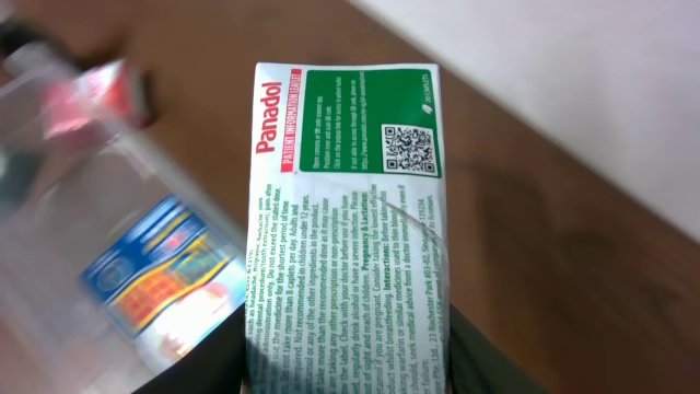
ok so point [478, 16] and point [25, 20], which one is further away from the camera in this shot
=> point [25, 20]
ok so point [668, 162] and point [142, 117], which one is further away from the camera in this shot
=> point [142, 117]
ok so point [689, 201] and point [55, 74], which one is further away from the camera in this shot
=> point [55, 74]
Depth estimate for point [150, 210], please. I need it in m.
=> about 0.35 m
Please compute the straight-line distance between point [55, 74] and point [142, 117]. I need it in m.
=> about 0.13 m
